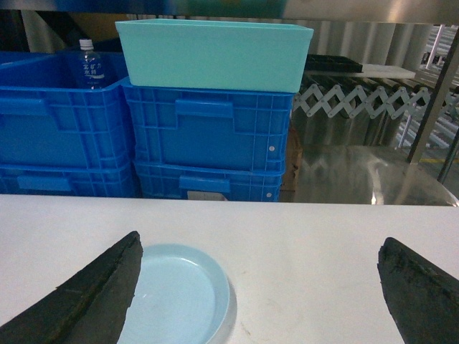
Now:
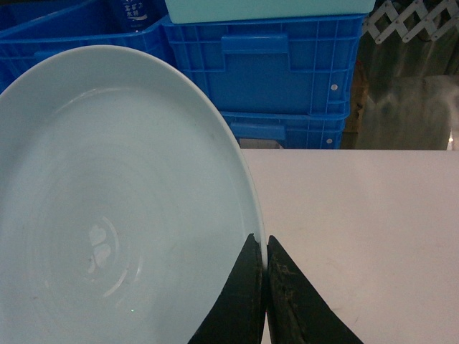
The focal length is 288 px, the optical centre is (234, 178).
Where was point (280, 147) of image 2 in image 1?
[225, 199]
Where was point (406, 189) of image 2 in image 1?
[333, 236]
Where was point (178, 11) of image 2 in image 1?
[138, 75]
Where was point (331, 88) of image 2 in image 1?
[269, 149]
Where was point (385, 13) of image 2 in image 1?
[313, 94]
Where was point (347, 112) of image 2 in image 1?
[283, 170]
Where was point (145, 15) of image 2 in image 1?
[103, 74]
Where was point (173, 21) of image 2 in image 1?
[132, 83]
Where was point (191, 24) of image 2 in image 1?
[149, 87]
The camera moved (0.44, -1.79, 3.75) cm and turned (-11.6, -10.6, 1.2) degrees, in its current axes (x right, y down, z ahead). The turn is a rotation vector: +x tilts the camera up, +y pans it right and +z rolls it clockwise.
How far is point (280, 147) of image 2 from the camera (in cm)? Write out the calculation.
Same point in image 1: (225, 199)
Lens distortion: small
Corrected for the turn = (225, 199) rotated by (11.6, 10.6, -1.2) degrees = (279, 140)
Shift in y = 140 − 147 = -7 px, too small to triangulate
Depth ≈ 56.6 cm
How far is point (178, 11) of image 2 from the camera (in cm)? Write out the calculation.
Same point in image 1: (138, 75)
Lens distortion: small
Corrected for the turn = (138, 75) rotated by (11.6, 10.6, -1.2) degrees = (185, 11)
Shift in x = 185 − 178 = 7 px, too small to triangulate
Depth ≈ 43.8 cm
